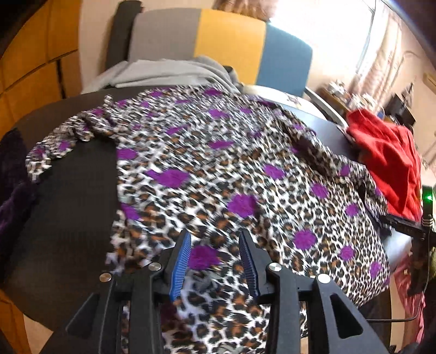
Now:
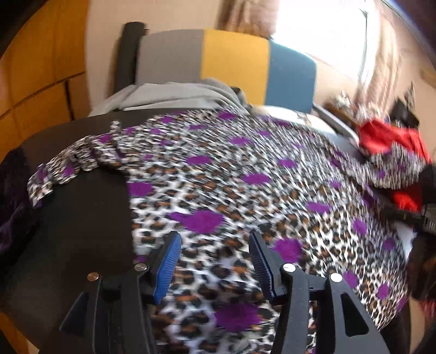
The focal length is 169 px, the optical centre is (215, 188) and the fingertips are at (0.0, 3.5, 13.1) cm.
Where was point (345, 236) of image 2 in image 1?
[302, 198]
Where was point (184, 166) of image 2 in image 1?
[165, 137]
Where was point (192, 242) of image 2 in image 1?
[163, 194]
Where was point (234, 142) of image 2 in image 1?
[212, 115]
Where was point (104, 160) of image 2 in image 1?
[99, 129]
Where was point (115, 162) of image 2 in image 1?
[108, 131]
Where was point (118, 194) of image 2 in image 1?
[108, 159]
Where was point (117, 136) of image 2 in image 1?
[110, 109]
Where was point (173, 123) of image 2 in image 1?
[161, 98]
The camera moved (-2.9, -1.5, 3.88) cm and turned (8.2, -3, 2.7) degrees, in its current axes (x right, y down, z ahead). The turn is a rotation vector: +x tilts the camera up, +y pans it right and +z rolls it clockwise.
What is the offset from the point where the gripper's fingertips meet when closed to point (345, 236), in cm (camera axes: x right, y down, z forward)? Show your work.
In image 1: (302, 198)
Lens distortion: too large to triangulate
Estimated depth ≈ 16.2 cm
Right of the camera ≈ 16.7 cm
Down from the camera ≈ 6.2 cm
From the fingertips = (right, down, depth) - fingertips = (16.7, 6.2, 16.2) - (0.0, 3.5, 13.1) = (16.7, 2.7, 3.1) cm
Between the fingers? no
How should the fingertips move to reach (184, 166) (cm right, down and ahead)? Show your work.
In image 1: (165, 137)
Lens distortion: too large to triangulate
Estimated depth ≈ 22.3 cm
Right of the camera = (x - centre x) × depth / focal length = (184 - 215) × 22.3 / 169 = -4.1 cm
Down from the camera = (y - centre y) × depth / focal length = (166 - 188) × 22.3 / 169 = -2.9 cm
From the fingertips = (right, down, depth) - fingertips = (-4.1, -2.9, 22.3) - (0.0, 3.5, 13.1) = (-4.1, -6.4, 9.2) cm
Between the fingers? no
